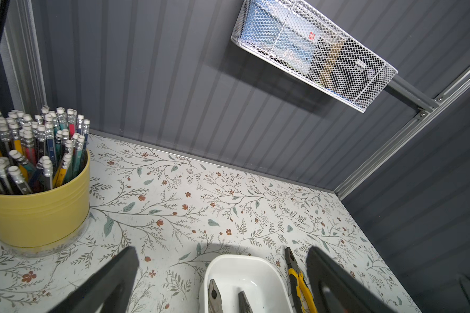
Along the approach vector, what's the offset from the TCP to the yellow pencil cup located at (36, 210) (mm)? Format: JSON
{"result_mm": 100}
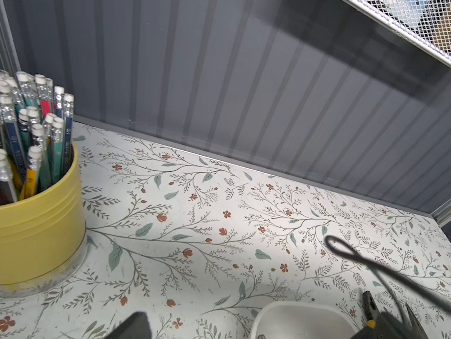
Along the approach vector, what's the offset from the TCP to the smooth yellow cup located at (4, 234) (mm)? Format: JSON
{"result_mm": 91}
